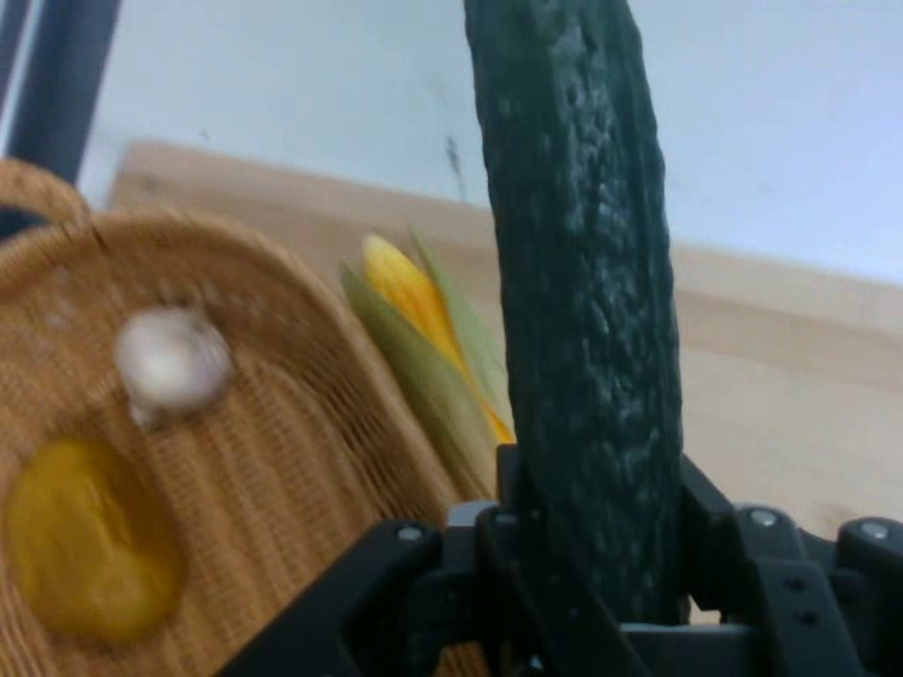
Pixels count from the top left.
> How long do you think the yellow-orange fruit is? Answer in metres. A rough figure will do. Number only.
0.09
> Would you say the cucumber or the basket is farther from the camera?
basket
